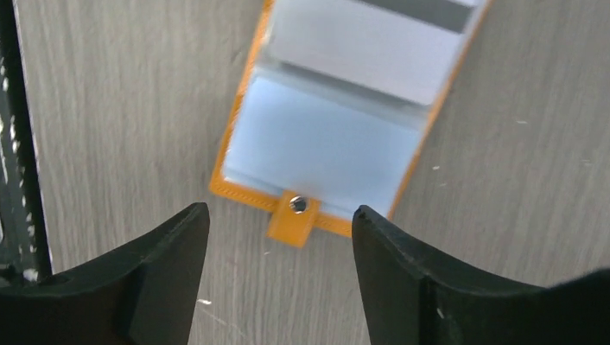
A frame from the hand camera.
the spot at pixel 188,319 range from camera: 4.8 inches
the spot at pixel 147,329 z distance from camera: 3.3 inches
line length the spot at pixel 147,329 to the spot at pixel 152,45: 5.9 inches
direct distance the spot at pixel 270,178–the spot at pixel 188,319: 3.7 inches
estimated depth of the spot at pixel 152,45: 7.3 inches
proximity winner the spot at pixel 504,128 vs the spot at pixel 481,3: the spot at pixel 481,3
the spot at pixel 498,23 z distance from camera: 7.5 inches
the spot at pixel 270,178 camera distance: 7.9 inches
